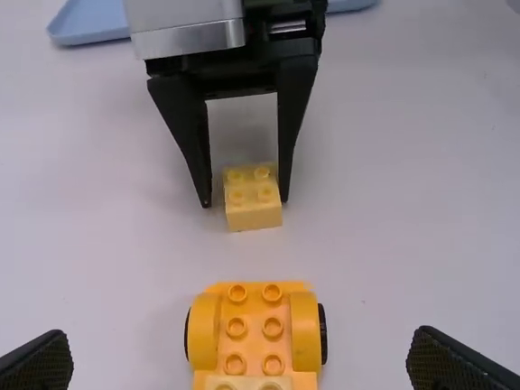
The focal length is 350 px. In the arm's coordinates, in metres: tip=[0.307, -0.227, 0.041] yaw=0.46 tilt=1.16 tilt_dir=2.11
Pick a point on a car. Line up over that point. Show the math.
Car: pixel (255, 345)
Spot straight below the gripper: (261, 387)
Error right in the image ≈ -0.004 m
Error up in the image ≈ 0.022 m
Image right, in the arm's axes = (cos(yaw), sin(yaw)) = (cos(0.46), sin(0.46)) = (0.896, 0.444)
Image up, in the arm's axes = (-sin(yaw), cos(yaw)) = (-0.444, 0.896)
Move = error right * image right + error up * image up = -0.004 * (0.896, 0.444) + 0.022 * (-0.444, 0.896) = (-0.013, 0.018) m
Target = tip + move = (0.307, -0.227) + (-0.013, 0.018) = (0.294, -0.209) m
Length of the move = sqrt((-0.013)^2 + 0.018^2) = 0.022 m
Lined up already (within 0.02 m)? 0.022 >= 0.02, so no
